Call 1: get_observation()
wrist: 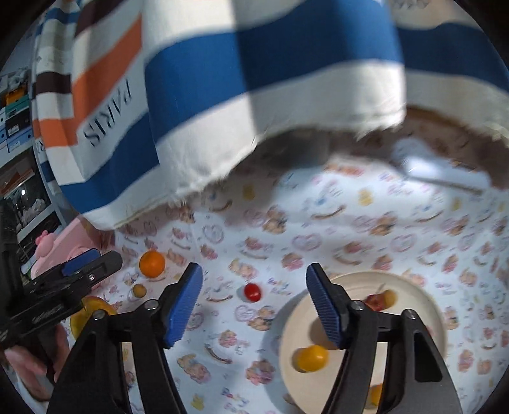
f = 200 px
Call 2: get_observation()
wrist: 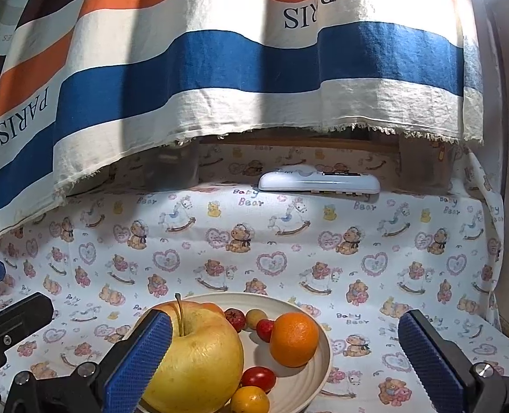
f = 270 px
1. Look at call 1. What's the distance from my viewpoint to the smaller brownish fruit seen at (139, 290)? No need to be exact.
Roughly 262 mm.
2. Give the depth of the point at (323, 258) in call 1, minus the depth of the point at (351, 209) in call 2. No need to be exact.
-51 mm.
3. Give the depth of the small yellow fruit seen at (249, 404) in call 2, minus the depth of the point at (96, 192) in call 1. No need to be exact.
-104 mm.
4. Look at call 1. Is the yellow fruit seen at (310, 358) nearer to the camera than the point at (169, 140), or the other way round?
The point at (169, 140).
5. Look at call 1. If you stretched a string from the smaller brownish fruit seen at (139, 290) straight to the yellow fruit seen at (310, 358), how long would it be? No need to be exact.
Roughly 270 mm.
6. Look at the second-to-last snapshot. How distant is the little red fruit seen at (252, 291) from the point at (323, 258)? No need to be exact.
Roughly 105 mm.
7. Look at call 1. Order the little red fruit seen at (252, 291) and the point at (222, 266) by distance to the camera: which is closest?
The little red fruit seen at (252, 291).
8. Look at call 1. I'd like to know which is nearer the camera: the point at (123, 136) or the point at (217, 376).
The point at (217, 376).
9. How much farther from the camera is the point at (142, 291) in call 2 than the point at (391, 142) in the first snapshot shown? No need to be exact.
112 mm.
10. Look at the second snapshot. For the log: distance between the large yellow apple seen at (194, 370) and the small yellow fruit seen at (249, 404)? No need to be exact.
Roughly 49 mm.
